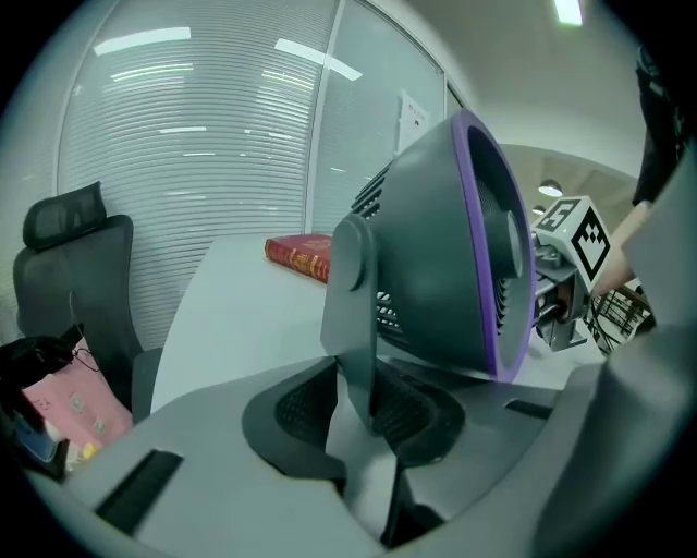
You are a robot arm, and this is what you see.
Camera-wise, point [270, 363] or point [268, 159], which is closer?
Point [270, 363] is nearer the lens.
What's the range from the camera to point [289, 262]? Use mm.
Roughly 321 mm from the viewpoint.
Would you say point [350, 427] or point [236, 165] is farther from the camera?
I'd go with point [236, 165].
